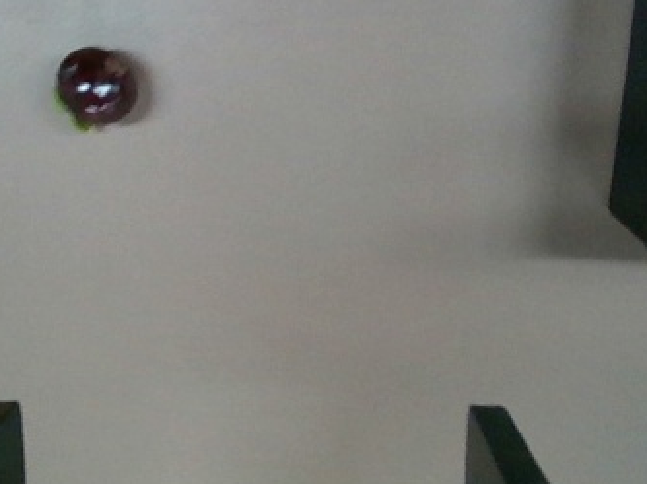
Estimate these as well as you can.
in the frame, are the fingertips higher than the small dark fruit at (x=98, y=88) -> no
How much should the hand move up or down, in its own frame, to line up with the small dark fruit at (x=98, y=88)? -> up by 8.0 cm
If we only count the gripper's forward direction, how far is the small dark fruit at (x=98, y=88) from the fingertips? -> 39.7 cm
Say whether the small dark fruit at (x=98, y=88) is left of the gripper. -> yes
